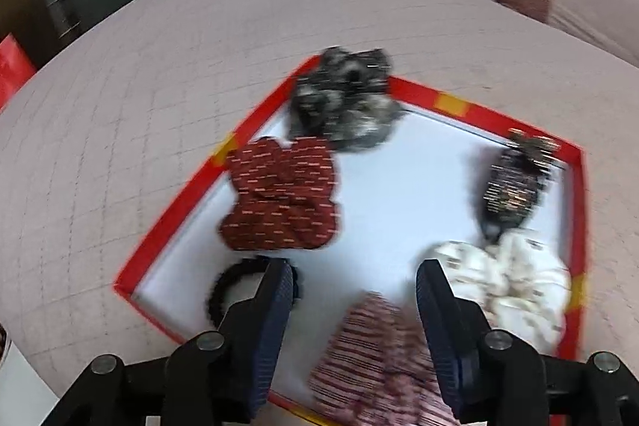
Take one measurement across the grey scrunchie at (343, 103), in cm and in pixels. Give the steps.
True size ≈ 7.9 cm
Opposite edges: (343, 152), (349, 51)
Size in the image = √((349 − 343)² + (152 − 51)²) = 101 px
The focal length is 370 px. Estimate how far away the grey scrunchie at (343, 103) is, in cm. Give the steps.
Depth = focal length × true size / size in the image = 370 × 7.9 / 101 = 28.9 cm
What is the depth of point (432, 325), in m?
0.094
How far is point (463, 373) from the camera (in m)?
0.070
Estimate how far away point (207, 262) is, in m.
0.219
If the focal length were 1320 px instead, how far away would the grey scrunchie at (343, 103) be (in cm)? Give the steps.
Depth = focal length × true size / size in the image = 1320 × 7.9 / 101 = 103.2 cm
